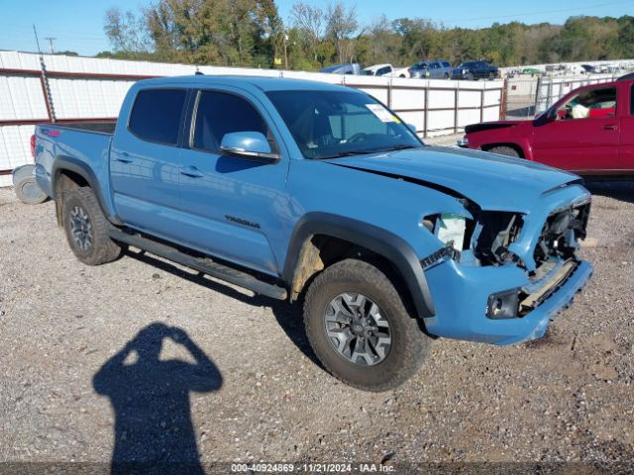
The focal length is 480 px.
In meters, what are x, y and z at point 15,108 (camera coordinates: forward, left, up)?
(9.83, 6.15, 2.63)

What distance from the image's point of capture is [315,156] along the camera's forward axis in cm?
328

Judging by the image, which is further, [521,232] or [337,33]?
[337,33]

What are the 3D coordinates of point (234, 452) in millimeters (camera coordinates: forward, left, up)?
(2623, 450, -1172)

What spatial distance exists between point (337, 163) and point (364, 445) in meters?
1.69

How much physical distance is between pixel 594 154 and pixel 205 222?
21.7ft

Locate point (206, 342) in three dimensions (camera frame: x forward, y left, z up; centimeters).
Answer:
(376, 86, -82)

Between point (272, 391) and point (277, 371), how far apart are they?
223 mm

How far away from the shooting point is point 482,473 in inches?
95.7

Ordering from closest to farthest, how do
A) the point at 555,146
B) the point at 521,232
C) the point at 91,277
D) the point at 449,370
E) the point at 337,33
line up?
the point at 521,232, the point at 449,370, the point at 91,277, the point at 555,146, the point at 337,33

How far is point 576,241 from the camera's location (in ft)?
11.5

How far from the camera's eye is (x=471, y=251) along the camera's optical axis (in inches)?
107

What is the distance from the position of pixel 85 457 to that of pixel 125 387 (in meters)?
0.65

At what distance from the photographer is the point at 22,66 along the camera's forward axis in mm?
9773

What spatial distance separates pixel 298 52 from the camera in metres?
51.3

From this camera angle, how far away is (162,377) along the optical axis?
10.9ft

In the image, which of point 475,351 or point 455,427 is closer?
point 455,427

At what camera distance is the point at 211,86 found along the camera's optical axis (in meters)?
3.86

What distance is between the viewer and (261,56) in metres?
49.6

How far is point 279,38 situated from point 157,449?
5126 cm

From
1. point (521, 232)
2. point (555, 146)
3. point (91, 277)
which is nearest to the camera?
point (521, 232)

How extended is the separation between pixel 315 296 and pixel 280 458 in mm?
992

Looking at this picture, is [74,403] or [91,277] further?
[91,277]
